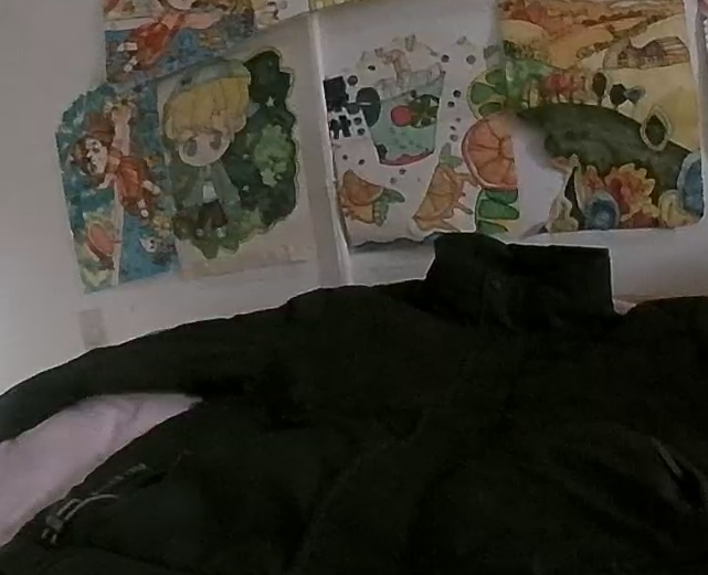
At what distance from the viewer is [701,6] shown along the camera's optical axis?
79.9 centimetres

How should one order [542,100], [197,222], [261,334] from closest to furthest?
[261,334], [542,100], [197,222]

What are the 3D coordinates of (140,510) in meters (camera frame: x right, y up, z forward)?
(-0.129, -0.122, 0.371)

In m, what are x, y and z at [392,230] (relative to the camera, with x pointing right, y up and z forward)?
(0.054, 0.085, 1.001)

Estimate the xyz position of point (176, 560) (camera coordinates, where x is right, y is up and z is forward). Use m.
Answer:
(-0.098, -0.137, 0.331)

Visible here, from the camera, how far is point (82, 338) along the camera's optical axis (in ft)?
4.17

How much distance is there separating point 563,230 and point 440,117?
0.781ft

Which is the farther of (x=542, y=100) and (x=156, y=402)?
(x=542, y=100)

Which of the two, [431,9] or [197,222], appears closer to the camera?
[431,9]

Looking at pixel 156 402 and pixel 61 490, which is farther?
pixel 156 402

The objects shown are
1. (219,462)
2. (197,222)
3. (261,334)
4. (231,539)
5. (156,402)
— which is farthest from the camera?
(197,222)

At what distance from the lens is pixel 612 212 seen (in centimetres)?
89.5

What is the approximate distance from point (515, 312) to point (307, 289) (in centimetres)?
39.1

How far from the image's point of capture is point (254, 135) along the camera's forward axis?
1054mm

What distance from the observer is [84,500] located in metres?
0.39

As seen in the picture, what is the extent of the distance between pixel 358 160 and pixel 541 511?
759mm

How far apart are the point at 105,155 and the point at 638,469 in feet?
3.54

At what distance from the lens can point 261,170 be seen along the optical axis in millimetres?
1061

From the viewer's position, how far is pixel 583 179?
0.90m

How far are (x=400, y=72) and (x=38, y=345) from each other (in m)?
0.90

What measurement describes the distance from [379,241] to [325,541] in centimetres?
72.0

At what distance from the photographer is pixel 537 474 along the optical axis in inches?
13.82

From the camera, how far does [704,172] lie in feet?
2.75
